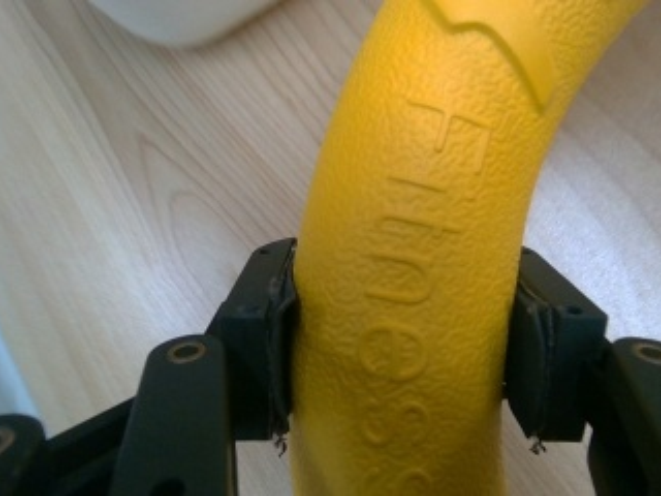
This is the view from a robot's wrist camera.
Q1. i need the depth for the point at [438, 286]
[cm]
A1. 6.8

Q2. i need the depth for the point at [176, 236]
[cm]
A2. 17.6

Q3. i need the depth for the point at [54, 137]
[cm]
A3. 19.9

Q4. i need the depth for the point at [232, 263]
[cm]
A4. 16.9

